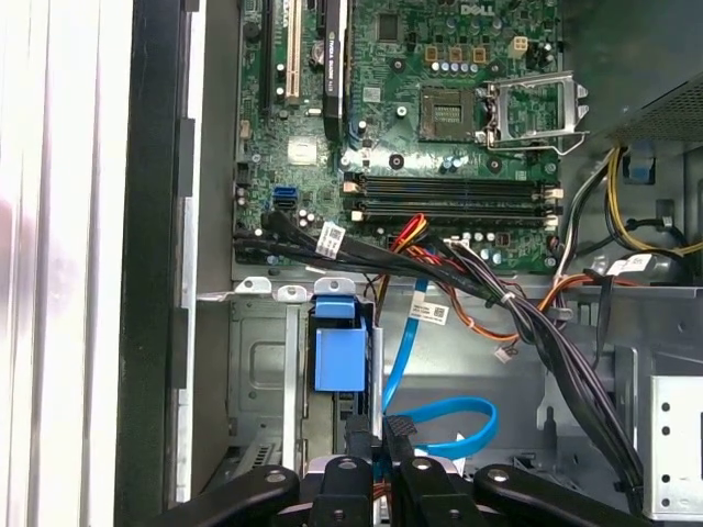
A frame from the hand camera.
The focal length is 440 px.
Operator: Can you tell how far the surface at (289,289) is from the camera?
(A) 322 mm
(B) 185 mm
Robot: B
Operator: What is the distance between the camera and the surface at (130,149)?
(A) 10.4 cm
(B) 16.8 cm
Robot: B
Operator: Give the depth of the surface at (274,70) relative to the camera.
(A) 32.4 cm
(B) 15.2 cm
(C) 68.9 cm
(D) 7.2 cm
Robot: A
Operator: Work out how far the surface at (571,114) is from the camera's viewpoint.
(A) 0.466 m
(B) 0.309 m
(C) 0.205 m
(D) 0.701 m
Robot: B
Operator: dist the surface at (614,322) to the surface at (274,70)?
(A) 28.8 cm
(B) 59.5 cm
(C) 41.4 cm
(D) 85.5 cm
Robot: A
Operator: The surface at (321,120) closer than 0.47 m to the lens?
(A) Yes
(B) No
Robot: A
